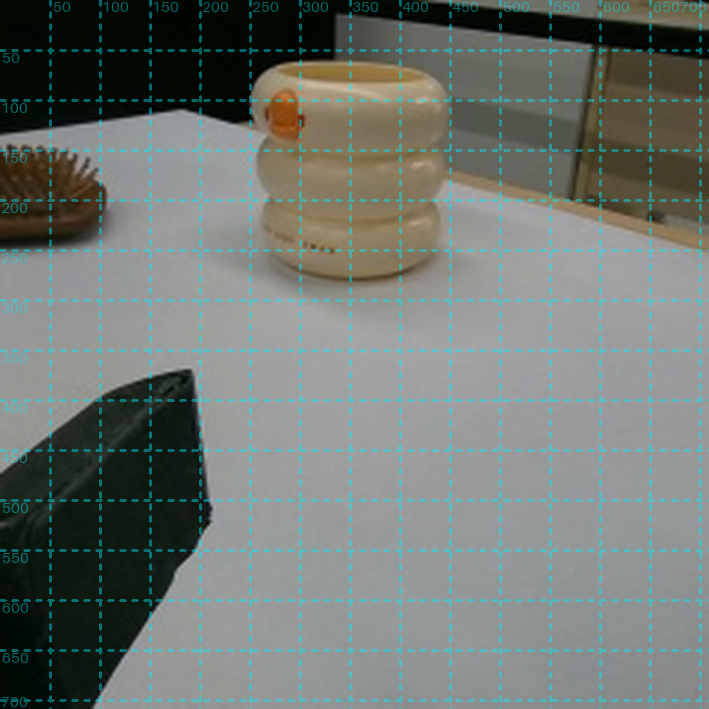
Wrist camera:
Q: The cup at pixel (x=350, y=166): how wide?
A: 9.7 cm.
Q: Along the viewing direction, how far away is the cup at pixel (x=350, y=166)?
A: 31.5 cm.
